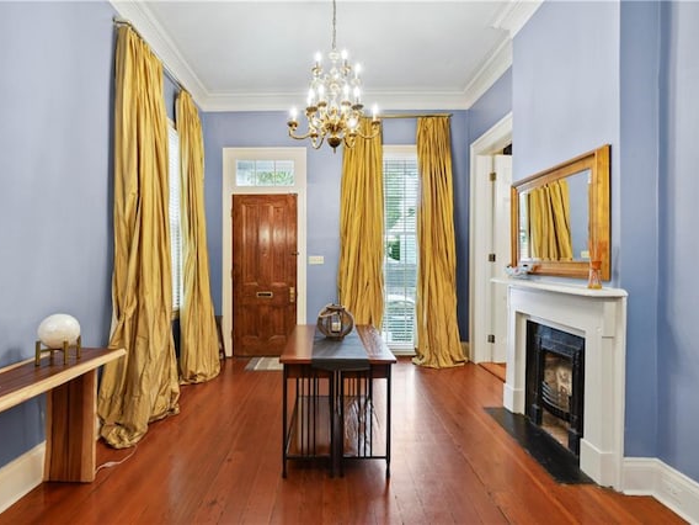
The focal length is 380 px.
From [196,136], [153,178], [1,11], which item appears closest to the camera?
[1,11]

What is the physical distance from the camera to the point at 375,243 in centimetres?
466

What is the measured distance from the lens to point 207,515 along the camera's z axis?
184cm

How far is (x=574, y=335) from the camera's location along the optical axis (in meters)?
2.51

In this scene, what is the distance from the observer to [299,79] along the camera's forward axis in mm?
4283

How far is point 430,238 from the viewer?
15.1 feet

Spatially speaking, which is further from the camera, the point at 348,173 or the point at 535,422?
the point at 348,173

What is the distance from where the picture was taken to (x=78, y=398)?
206 cm

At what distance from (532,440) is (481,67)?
3.60 meters

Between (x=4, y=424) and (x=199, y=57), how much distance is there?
11.5 feet

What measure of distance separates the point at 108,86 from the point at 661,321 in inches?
150

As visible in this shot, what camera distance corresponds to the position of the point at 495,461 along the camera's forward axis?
95.3 inches

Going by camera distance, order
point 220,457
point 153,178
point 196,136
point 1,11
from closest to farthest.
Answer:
1. point 1,11
2. point 220,457
3. point 153,178
4. point 196,136

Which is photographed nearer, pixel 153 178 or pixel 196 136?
pixel 153 178

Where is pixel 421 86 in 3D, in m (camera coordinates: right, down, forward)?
(0.85, -2.09, 4.55)

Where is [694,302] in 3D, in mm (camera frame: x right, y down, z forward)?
(1698, 197, 1938)

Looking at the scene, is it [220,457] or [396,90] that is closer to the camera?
[220,457]

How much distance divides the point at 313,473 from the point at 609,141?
2566 millimetres

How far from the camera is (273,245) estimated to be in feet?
15.5

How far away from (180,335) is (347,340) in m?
2.23

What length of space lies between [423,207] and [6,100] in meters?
3.84

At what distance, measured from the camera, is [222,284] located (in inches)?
185

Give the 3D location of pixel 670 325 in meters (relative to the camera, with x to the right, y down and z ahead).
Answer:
(1.69, 0.33, 2.07)
